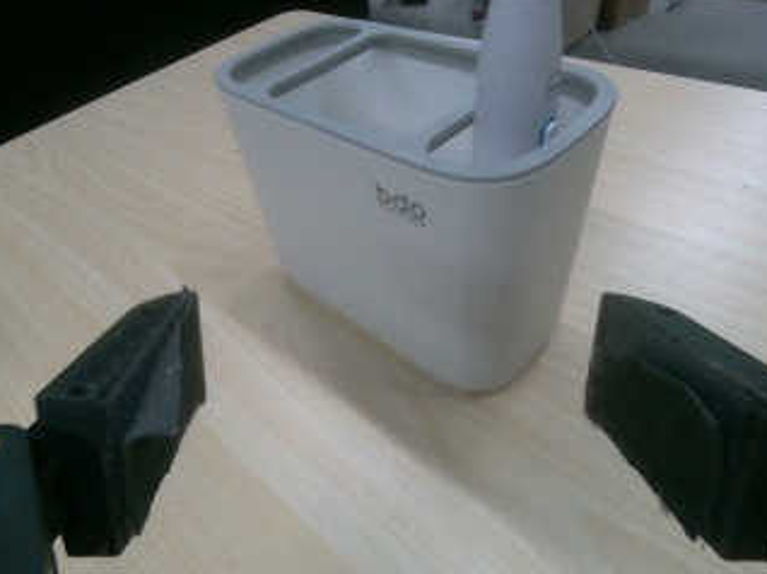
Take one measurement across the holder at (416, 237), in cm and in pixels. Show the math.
Actual size ≈ 15.5 cm
Opposite edges: (395, 27), (515, 373)
Size in pixels = √((515 − 395)² + (373 − 27)²) = 366 px
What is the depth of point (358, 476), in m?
0.20
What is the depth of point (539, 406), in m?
0.21
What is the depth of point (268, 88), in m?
0.20
